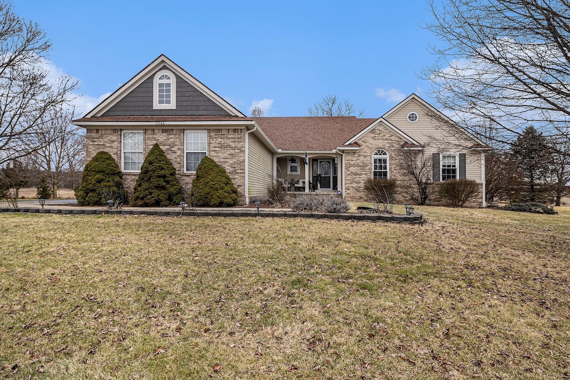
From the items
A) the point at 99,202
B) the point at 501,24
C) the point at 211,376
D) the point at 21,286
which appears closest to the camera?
the point at 211,376

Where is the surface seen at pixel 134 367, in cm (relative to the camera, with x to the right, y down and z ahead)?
(-149, 176, 321)

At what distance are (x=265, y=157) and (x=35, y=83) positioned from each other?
403 inches

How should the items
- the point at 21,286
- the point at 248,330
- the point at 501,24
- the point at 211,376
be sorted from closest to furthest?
the point at 211,376 → the point at 248,330 → the point at 21,286 → the point at 501,24

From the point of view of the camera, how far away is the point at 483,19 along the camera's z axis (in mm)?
6102

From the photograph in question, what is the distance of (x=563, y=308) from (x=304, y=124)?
18.9 metres

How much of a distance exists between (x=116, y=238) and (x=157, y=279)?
8.61 ft

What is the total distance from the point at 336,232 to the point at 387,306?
334 cm

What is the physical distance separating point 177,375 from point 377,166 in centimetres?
1575

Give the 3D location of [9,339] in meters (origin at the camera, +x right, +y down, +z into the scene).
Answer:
(-3.10, 1.68, 3.64)

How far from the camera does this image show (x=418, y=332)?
153 inches

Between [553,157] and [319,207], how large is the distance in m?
5.80

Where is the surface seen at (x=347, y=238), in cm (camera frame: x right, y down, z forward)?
(139, 110, 726)

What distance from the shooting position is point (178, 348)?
3.51m

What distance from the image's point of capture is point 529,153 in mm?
6258

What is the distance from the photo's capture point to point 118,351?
344 cm

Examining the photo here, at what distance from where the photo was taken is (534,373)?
10.5ft

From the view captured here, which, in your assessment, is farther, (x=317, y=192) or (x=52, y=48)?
(x=317, y=192)

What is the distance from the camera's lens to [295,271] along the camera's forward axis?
555 cm

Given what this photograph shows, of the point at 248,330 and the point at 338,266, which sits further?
the point at 338,266

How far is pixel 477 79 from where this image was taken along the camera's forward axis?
6.29 m

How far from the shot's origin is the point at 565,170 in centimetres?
712

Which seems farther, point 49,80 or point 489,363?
point 49,80
